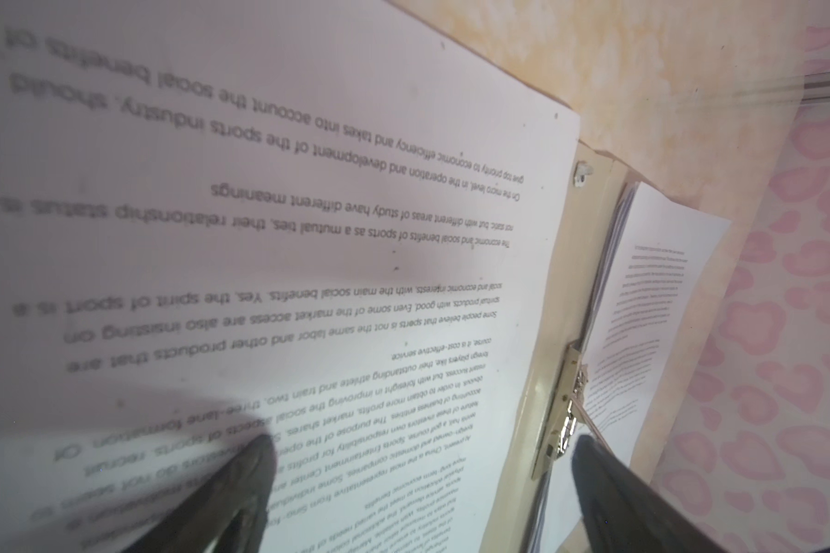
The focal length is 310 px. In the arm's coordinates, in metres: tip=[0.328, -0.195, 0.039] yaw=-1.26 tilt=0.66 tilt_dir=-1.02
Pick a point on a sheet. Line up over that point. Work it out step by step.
Sheet: at (280, 185)
Going straight down, the gripper lands at: (370, 398)
Gap right in the picture: about -0.023 m
Gap up in the picture: about 0.073 m
Picture right, in the arm's axes = (cos(yaw), sin(yaw)) = (cos(-1.26), sin(-1.26)) = (0.306, -0.952)
Picture up, in the arm's axes = (-sin(yaw), cos(yaw)) = (0.952, 0.306)
Move = gap right * picture right + gap up * picture up = -0.023 * (0.306, -0.952) + 0.073 * (0.952, 0.306) = (0.062, 0.044) m
New position = tip + move = (0.328, -0.195) + (0.062, 0.044) = (0.390, -0.151) m
Length of the move = sqrt(0.062^2 + 0.044^2) = 0.076 m
Lined up already (within 0.02 m)? 0.076 >= 0.02, so no
